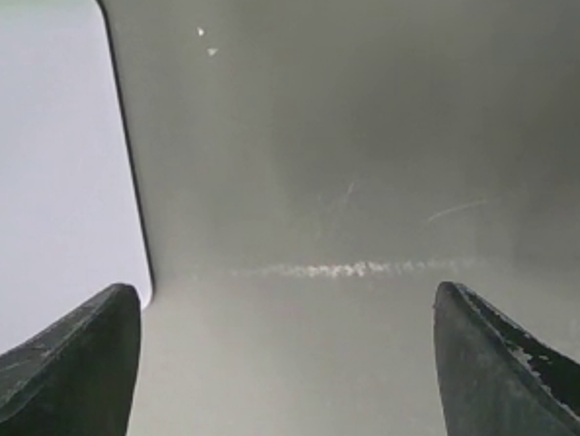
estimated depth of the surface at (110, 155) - 19.6 cm
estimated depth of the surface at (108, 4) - 18.9 cm
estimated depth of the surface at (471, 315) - 12.4 cm
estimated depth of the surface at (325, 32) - 16.1 cm
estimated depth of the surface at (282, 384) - 20.6 cm
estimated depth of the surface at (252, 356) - 20.8 cm
